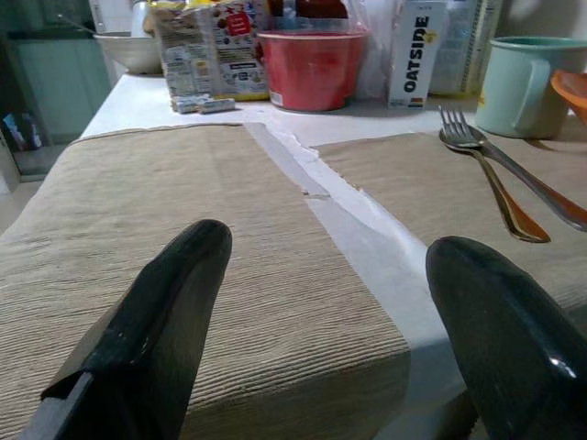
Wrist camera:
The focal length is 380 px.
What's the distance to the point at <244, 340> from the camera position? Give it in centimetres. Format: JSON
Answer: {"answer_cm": 14.5}
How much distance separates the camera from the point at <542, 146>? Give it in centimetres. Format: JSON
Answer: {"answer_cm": 33.5}
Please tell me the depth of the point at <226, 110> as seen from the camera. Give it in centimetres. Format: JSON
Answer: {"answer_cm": 45.9}
